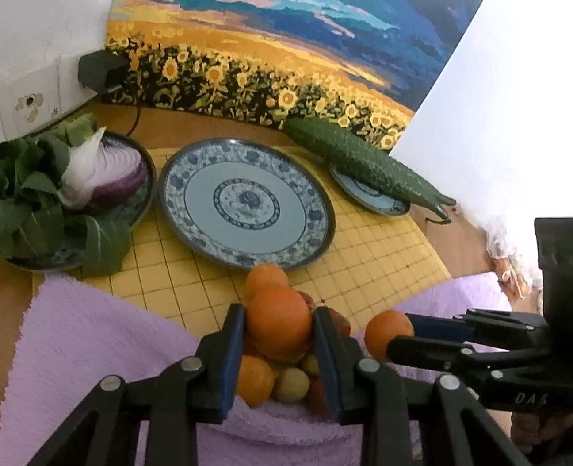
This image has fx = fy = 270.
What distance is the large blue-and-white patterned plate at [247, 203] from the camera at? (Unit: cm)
Around 26.7 centimetres.
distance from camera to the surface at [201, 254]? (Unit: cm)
About 19.5 centimetres from the camera.
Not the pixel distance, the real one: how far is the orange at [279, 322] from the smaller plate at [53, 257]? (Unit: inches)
Approximately 7.0 inches.
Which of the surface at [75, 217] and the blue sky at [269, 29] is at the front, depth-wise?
The surface at [75, 217].
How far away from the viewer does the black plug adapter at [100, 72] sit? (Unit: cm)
It's about 22.5 centimetres away.
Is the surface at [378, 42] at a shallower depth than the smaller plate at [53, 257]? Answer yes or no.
No
